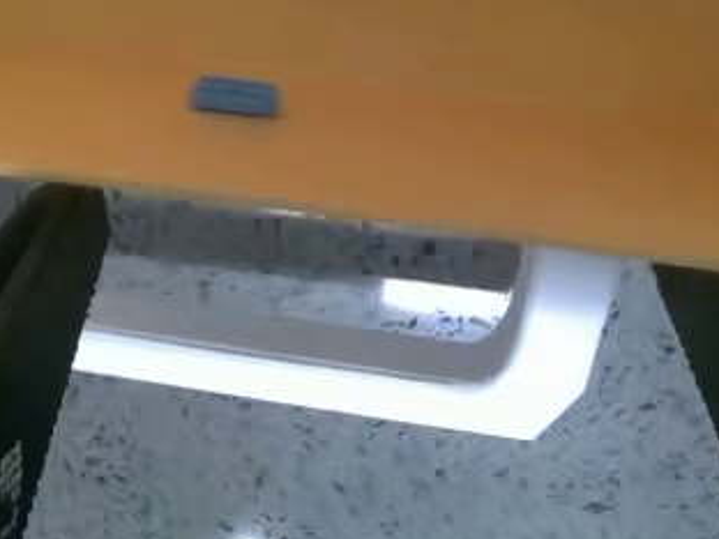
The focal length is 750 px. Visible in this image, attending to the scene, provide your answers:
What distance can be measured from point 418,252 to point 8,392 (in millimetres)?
108

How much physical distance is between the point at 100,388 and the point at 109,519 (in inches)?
1.92

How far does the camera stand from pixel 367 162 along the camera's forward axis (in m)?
0.104

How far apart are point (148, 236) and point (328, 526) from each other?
10.0 centimetres

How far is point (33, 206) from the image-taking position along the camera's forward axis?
104 millimetres

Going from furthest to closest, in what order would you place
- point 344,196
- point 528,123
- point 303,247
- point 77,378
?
point 77,378 → point 303,247 → point 528,123 → point 344,196

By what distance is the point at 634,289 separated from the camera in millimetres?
176

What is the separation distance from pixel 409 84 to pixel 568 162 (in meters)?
0.044

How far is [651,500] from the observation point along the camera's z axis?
0.204m

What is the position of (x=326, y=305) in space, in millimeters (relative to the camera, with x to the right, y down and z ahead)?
(-8, 9, 186)

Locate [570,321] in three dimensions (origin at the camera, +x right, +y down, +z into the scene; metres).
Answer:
(0.040, 0.010, 0.144)

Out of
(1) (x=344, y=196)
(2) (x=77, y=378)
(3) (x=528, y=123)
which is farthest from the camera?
(2) (x=77, y=378)

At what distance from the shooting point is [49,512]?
22.7cm

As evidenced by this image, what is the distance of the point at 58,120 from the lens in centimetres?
10.8

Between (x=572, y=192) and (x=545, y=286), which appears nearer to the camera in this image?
(x=572, y=192)

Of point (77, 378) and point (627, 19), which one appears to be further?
point (77, 378)

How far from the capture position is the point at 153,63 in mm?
143

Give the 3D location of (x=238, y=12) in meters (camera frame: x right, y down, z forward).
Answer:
(-0.023, -0.049, 0.141)

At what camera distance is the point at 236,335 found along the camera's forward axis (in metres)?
0.154

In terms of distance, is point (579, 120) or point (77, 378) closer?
point (579, 120)

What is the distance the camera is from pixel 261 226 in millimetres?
178

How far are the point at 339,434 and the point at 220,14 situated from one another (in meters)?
0.114
